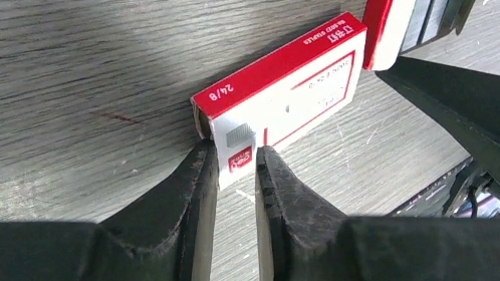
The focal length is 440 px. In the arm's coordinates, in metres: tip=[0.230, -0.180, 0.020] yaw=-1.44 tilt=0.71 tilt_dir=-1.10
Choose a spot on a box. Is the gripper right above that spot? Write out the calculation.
Box: at (256, 110)
Where the gripper would land: (232, 151)
Gap right in the picture ≈ 0.007 m
Gap up in the picture ≈ 0.016 m
Picture right, in the arm's axes = (cos(yaw), sin(yaw)) = (cos(-1.44), sin(-1.44)) = (0.130, -0.991)
Picture up, in the arm's axes = (-sin(yaw), cos(yaw)) = (0.991, 0.130)
Move = gap right × picture right + gap up × picture up = 0.007 × (0.130, -0.991) + 0.016 × (0.991, 0.130) = (0.017, -0.005) m
Target = tip + move = (0.230, -0.180) + (0.017, -0.005) = (0.247, -0.185) m
Length of the move = √(0.017² + (-0.005)²) = 0.018 m
Lined up (within 0.02 m)? 0.018 < 0.02, so yes
